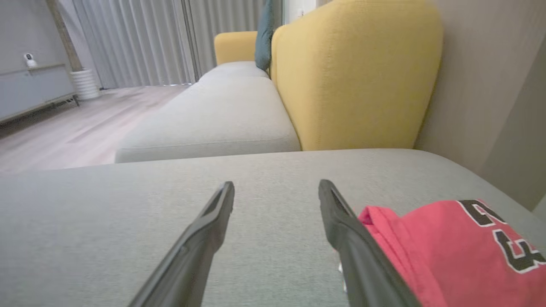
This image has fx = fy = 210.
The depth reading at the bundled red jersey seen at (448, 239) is 0.180 m.
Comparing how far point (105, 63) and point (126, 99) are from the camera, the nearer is point (126, 99).
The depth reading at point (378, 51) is 0.452 m.
